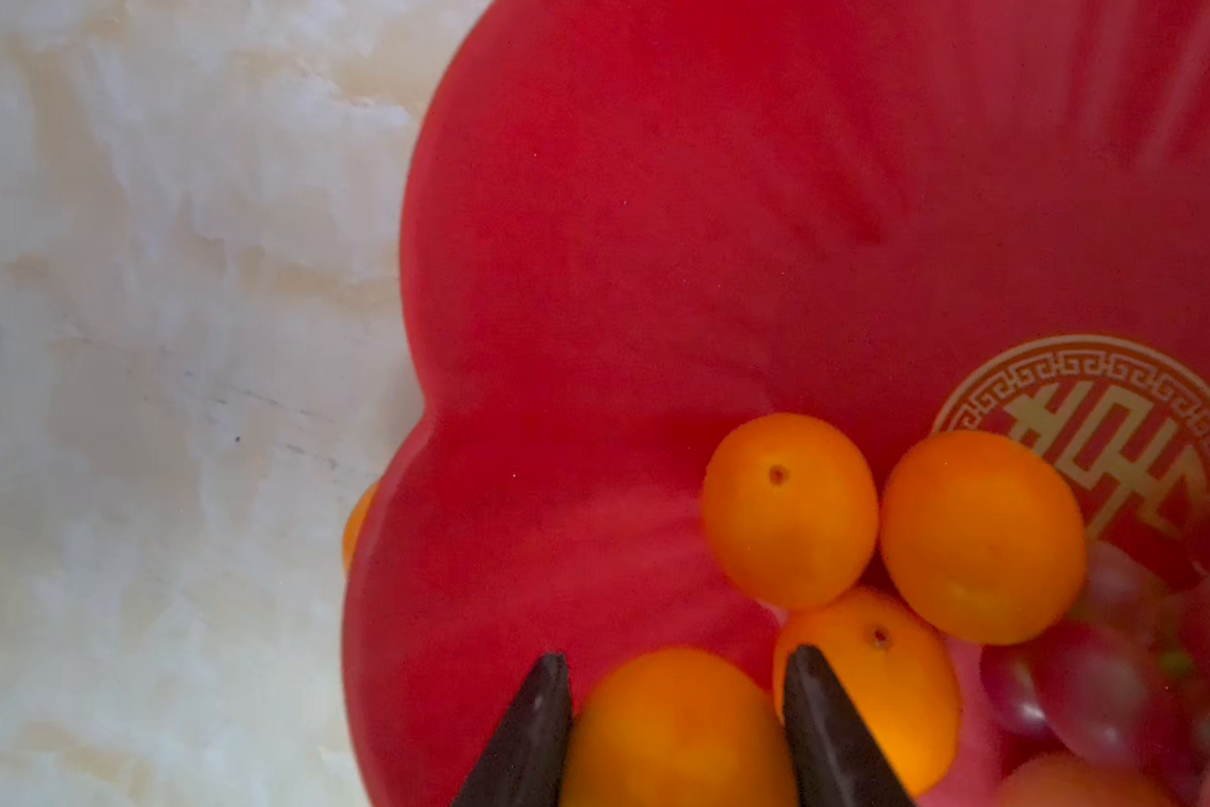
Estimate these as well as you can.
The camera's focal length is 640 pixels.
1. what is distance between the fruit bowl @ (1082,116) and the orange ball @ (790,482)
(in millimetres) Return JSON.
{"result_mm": 81}
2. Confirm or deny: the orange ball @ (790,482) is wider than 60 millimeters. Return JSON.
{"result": false}
